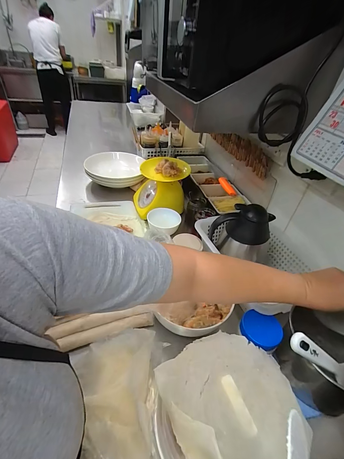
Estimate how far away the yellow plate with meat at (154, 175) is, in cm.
75.4
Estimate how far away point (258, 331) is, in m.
0.417
